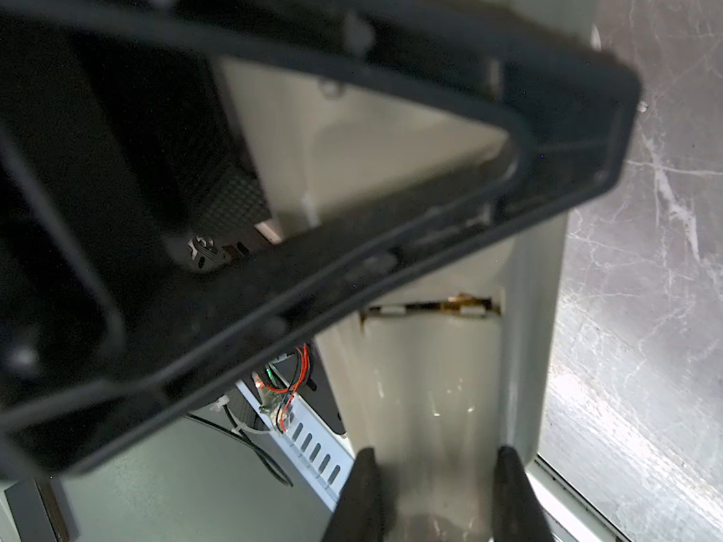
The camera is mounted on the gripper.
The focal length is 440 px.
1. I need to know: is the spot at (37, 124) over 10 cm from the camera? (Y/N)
N
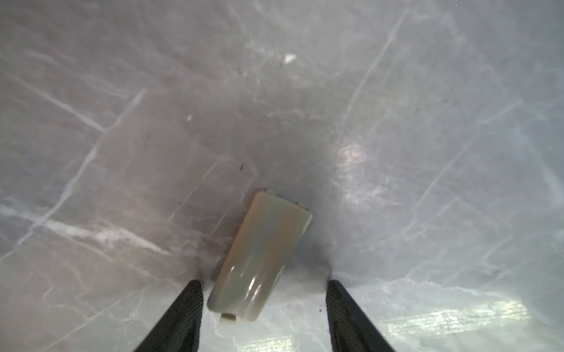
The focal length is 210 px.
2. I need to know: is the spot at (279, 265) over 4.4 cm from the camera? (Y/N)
Y
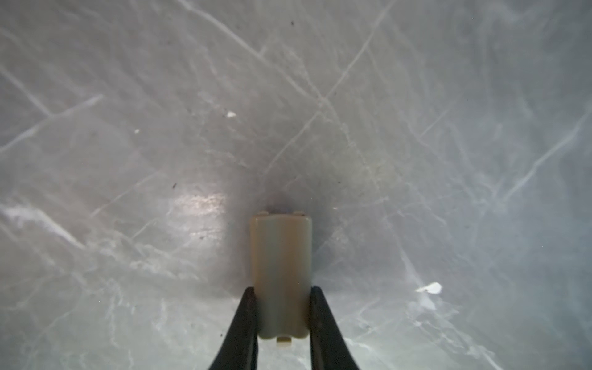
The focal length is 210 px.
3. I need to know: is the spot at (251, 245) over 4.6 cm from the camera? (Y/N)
Y
